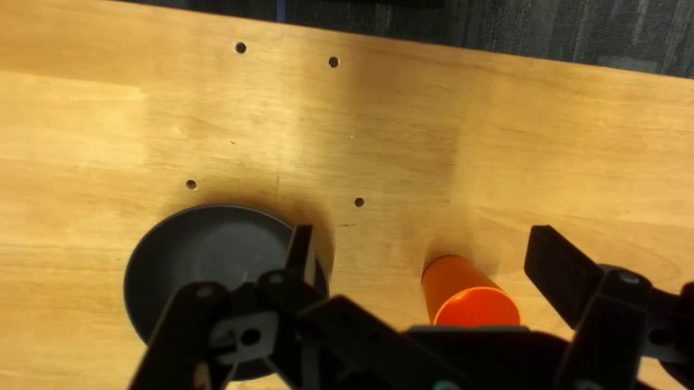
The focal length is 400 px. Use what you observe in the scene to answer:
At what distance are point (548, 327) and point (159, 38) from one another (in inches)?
19.45

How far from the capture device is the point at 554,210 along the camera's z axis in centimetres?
40.7

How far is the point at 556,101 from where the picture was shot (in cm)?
37.6

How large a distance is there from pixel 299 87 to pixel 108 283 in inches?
11.00

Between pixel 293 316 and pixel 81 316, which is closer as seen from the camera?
pixel 293 316

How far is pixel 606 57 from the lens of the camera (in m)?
1.219

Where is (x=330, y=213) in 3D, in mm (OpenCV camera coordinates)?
(-18, 17, 396)

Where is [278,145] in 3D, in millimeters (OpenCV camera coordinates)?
(-65, -48, 374)

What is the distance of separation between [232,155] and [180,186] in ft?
0.197

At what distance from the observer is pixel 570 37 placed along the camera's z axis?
119.2 cm

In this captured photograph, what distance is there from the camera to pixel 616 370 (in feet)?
0.238

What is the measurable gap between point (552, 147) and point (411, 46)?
0.558ft

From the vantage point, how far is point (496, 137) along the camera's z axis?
0.382 m

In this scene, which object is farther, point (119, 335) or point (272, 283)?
point (119, 335)

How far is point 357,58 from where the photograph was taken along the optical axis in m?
0.356

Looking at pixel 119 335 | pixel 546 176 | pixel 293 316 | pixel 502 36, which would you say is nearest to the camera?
pixel 293 316

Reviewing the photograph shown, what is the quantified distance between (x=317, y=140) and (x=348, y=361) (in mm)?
307

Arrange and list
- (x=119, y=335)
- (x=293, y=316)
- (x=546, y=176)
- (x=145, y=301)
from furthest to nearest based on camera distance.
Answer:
(x=119, y=335) > (x=546, y=176) > (x=145, y=301) > (x=293, y=316)

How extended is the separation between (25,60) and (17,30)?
0.079 ft

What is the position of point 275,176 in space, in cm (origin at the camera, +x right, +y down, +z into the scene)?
(-7.0, -1.9, 38.3)

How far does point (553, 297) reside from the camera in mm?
141

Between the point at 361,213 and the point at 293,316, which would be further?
the point at 361,213

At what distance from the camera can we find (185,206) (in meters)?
0.388
